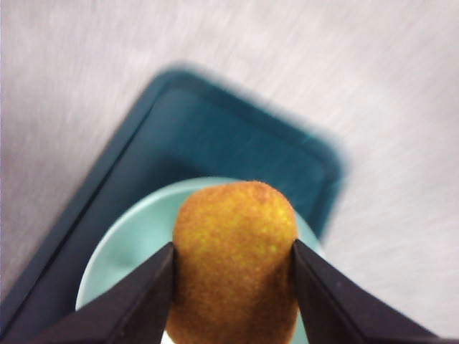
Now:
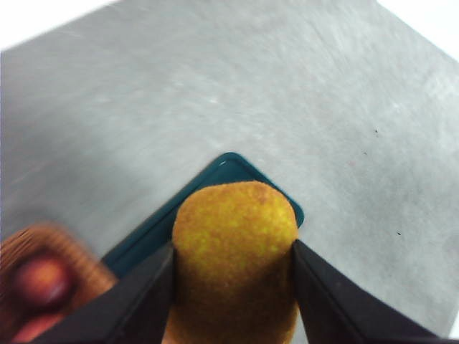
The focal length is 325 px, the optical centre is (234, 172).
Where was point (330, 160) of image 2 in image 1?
[358, 44]
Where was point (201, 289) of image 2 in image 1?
moved
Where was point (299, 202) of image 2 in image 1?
[324, 140]
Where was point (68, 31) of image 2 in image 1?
out of view
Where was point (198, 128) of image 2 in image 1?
[89, 45]
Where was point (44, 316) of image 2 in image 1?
out of view
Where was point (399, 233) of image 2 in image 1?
out of view
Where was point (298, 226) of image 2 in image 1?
[335, 188]
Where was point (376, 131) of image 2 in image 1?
out of view
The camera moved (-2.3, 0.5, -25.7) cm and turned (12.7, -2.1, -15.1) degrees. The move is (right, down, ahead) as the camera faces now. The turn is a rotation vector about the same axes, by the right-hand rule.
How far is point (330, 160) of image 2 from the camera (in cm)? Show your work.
Match in image 1: (358, 44)
Lens distortion: small
Without the rotation = (358, 44) rotated by (-12.7, 2.1, 15.1) degrees = (384, 156)
Shift in x = 384 − 330 = 54 px
Pixels from centre = 384 − 234 = 150 px
Depth = (focal length × move right − pixels from centre × move ahead) / shift = (325 × (-2.3) − 150 × (-25.7)) / 54 = (-747.5 − (-3855)) / 54 = 3107.5 / 54 = 57.5 cm
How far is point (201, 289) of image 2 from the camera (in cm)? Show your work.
Match in image 1: it moved, so can't triangulate
Depth ≈ 10.9 cm
